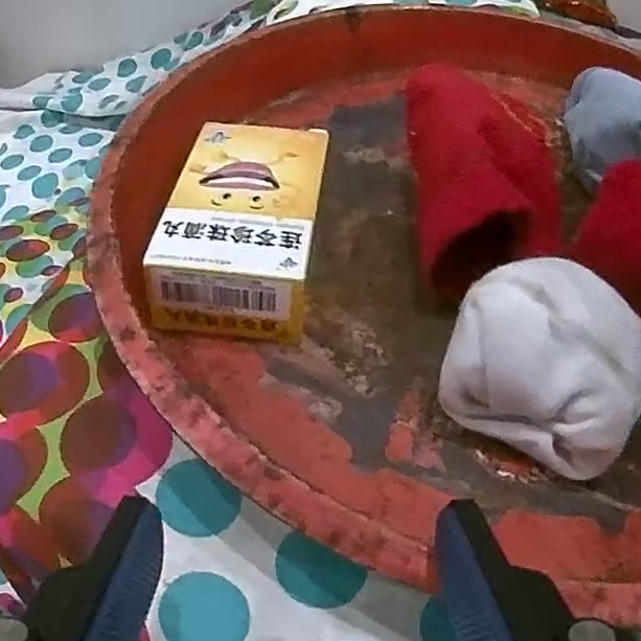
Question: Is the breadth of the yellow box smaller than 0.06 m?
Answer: yes

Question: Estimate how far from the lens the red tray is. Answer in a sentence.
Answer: From the lens, the red tray is about 0.189 m away.

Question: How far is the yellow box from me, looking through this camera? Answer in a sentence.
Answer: Judging by eye, the yellow box is 0.195 m from the camera.

